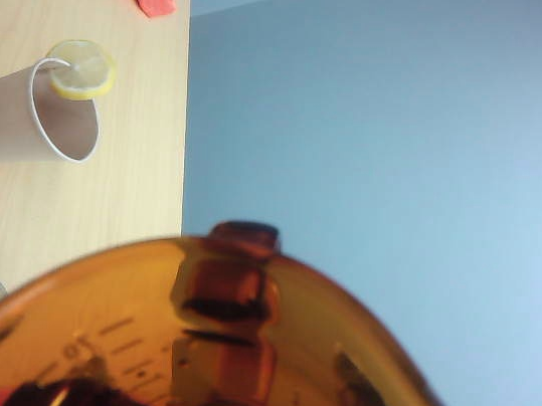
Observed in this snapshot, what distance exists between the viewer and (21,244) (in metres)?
0.393

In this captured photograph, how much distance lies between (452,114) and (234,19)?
1224 mm

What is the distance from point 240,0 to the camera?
2.397 metres

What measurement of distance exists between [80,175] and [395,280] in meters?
1.408

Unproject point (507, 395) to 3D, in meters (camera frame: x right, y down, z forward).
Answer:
(0.752, 0.613, 1.493)

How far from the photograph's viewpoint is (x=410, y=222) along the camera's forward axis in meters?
1.757

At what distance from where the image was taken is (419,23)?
2083 millimetres

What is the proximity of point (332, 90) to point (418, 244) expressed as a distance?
795 mm

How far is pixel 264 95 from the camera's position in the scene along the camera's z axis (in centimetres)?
215.0

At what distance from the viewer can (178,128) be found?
2.515 ft

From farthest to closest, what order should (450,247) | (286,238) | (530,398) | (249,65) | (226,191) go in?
(249,65) → (226,191) → (286,238) → (450,247) → (530,398)

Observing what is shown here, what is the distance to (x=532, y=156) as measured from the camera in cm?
174.1

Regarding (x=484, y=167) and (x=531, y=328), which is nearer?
(x=531, y=328)

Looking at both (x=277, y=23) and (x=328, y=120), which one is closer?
(x=328, y=120)

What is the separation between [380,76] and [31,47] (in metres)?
1.797

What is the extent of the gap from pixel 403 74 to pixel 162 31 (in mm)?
1496

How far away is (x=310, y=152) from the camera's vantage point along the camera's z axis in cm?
197.7

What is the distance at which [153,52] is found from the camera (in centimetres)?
70.1

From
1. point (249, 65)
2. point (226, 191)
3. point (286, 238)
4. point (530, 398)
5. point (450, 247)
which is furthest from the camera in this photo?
point (249, 65)

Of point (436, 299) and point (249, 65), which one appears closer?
point (436, 299)

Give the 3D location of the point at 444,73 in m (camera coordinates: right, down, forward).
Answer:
(0.740, -0.550, 1.954)

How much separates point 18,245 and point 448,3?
219.2 centimetres

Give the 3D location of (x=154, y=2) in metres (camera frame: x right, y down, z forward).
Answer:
(-0.180, -0.310, 0.698)
